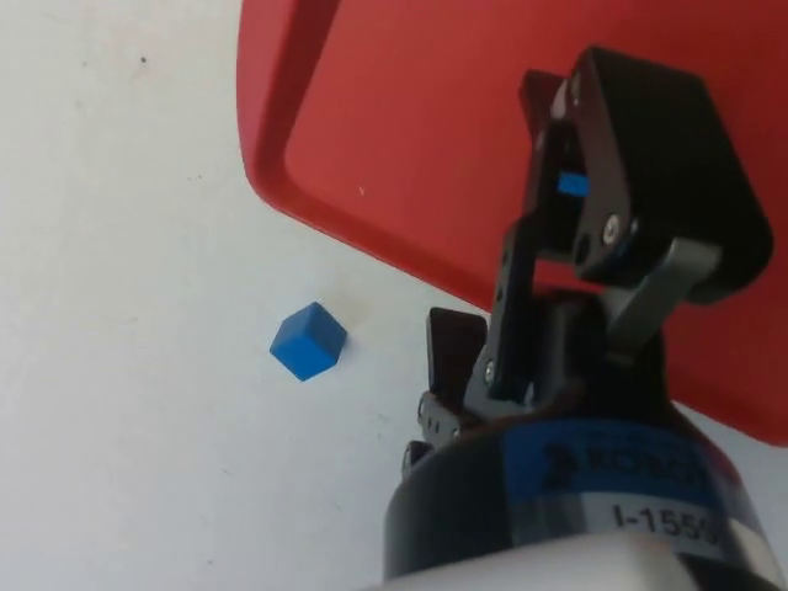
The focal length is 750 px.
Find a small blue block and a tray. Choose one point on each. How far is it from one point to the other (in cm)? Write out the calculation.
Small blue block: at (308, 341), depth ~ 41.9 cm
Tray: at (419, 136), depth ~ 36.7 cm
Gap across the image ~ 12.0 cm
Depth gap = 41.9 - 36.7 = 5.2 cm
Straight-line distance = sqrt(gap across the image**2 + depth gap**2) = sqrt(12.0**2 + 5.2**2) = 13.1 cm
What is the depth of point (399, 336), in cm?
44.5
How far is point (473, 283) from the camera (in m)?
0.408
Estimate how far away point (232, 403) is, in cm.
50.0
